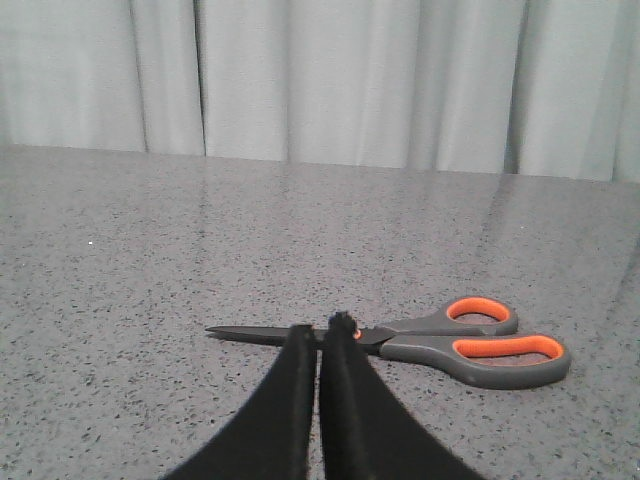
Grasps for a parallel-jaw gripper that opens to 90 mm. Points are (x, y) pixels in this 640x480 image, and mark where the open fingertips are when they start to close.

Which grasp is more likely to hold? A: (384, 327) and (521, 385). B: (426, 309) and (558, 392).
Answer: B

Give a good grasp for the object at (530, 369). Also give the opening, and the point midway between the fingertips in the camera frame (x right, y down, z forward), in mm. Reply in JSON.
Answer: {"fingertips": [[415, 310], [529, 403]], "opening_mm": 90, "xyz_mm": [83, 75, 283]}

